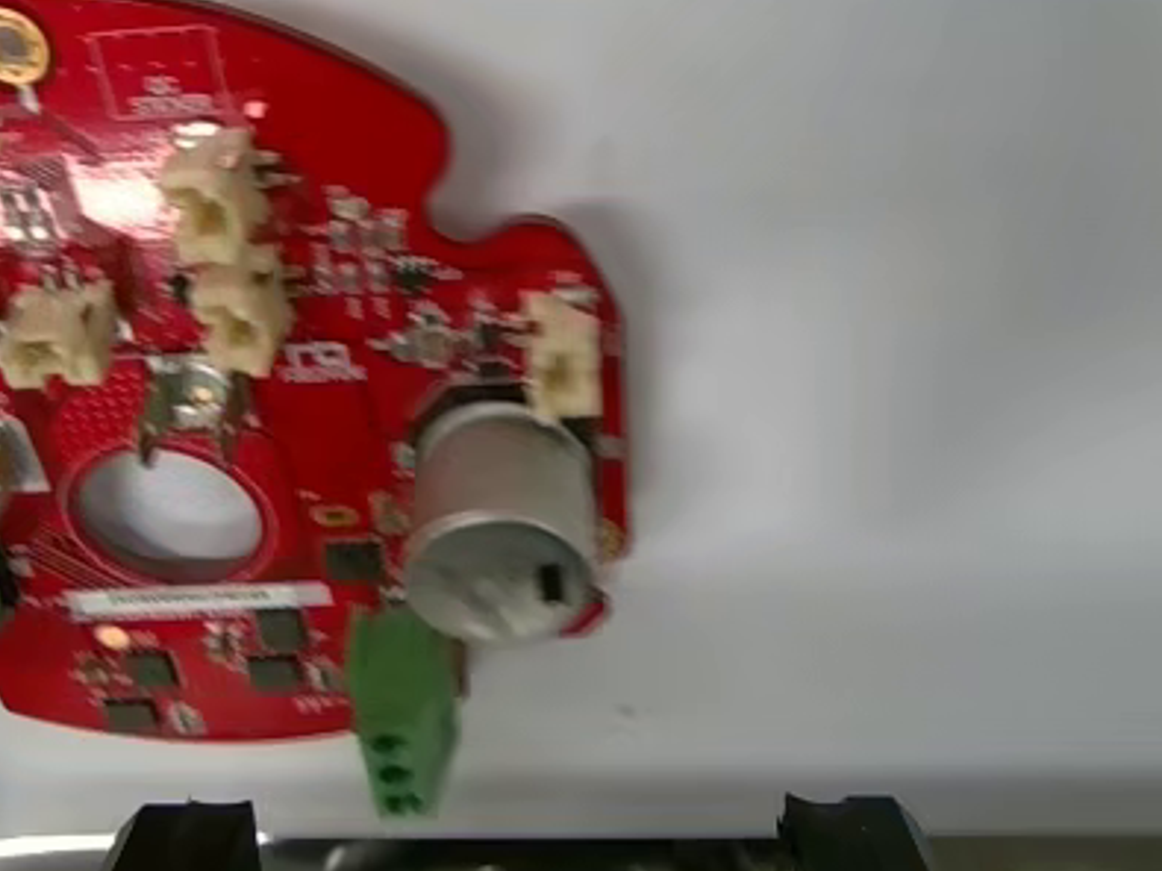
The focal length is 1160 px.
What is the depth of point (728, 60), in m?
0.103
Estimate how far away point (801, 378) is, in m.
0.116
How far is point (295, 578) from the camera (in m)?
0.119
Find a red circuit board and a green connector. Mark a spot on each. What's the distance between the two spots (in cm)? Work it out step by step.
Red circuit board: at (380, 316), depth ≈ 10.0 cm
Green connector: at (401, 684), depth ≈ 11.5 cm
Gap in the image plane ≈ 3.7 cm
Depth gap = 11.5 - 10.0 = 1.5 cm
Straight-line distance = √(gap in the image plane² + depth gap²) = √(3.7² + 1.5²) = 4.0 cm
